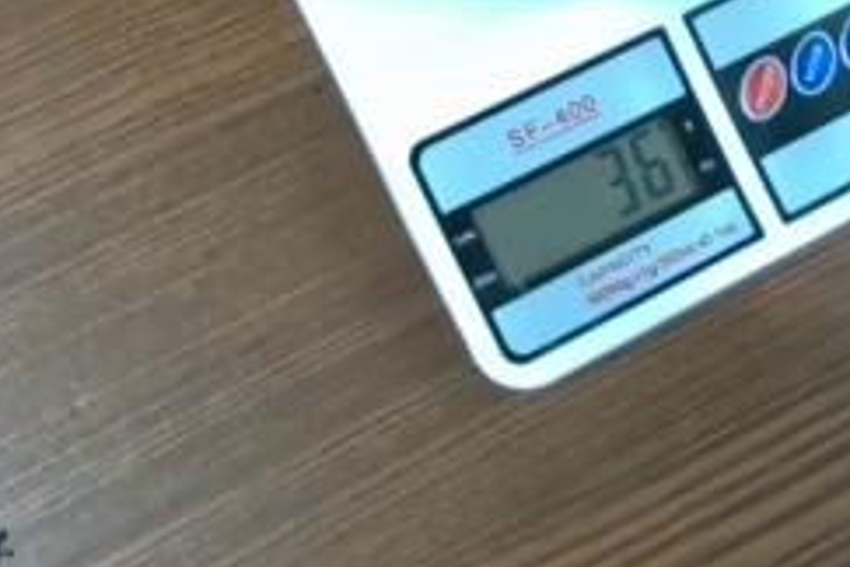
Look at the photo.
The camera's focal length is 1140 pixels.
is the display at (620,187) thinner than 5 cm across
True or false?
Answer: true
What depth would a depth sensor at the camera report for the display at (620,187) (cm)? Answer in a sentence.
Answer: The estimated depth of the display at (620,187) from the camera is 26.4 cm.
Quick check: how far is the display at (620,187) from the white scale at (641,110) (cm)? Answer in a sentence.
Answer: The direct distance between the display at (620,187) and the white scale at (641,110) works out to 1.9 cm.
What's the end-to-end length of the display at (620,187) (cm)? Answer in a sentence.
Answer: The longest visible dimension of the display at (620,187) is 5.0 cm.
